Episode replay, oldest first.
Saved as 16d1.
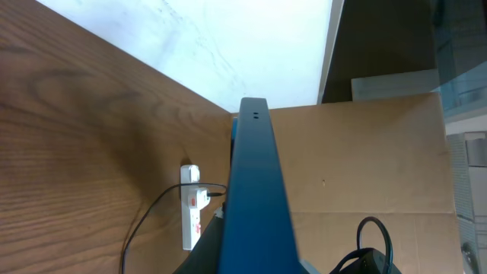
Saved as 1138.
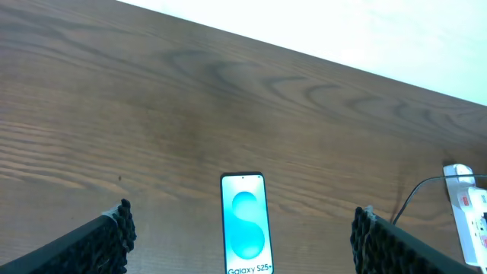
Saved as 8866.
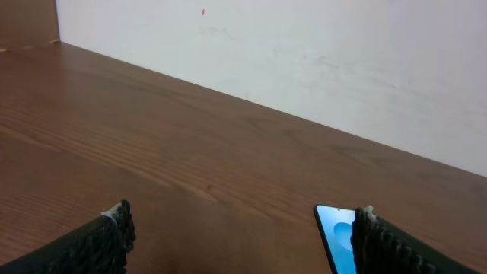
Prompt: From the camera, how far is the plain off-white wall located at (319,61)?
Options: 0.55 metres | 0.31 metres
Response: 0.55 metres

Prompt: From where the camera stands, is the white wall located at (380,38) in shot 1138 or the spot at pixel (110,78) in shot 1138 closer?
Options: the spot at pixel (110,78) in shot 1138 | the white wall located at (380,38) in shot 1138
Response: the spot at pixel (110,78) in shot 1138

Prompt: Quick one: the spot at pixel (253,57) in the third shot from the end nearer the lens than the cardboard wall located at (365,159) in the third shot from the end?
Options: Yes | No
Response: Yes

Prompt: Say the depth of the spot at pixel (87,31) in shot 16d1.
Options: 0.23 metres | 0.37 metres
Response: 0.37 metres

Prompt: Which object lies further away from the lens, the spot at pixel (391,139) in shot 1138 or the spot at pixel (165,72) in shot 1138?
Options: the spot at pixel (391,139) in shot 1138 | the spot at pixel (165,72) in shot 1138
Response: the spot at pixel (391,139) in shot 1138

